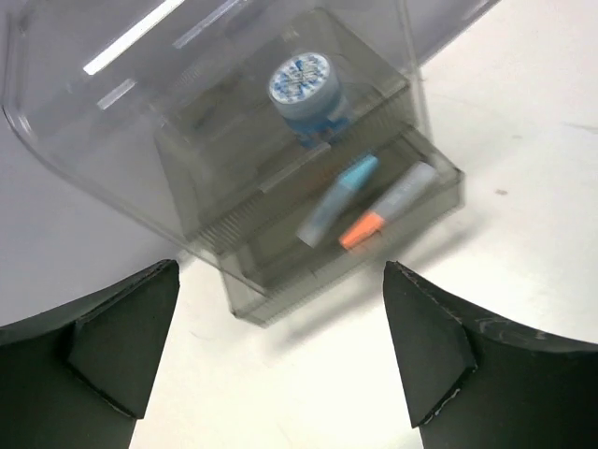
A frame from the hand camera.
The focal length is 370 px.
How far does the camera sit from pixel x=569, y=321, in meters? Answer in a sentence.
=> Pixel x=569, y=321 appears at a camera distance of 0.319 m.
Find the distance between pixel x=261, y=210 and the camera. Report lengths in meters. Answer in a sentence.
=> From the viewpoint of this photo, pixel x=261, y=210 is 0.351 m away.
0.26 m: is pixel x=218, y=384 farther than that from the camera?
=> Yes
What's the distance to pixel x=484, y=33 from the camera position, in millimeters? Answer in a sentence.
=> Relative to the camera, pixel x=484, y=33 sits at a depth of 497 mm.
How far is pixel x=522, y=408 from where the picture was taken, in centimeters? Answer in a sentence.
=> Pixel x=522, y=408 lies at roughly 6.0 cm from the camera.
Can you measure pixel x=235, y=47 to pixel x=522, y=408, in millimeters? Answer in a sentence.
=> The Euclidean distance from pixel x=235, y=47 to pixel x=522, y=408 measures 421 mm.
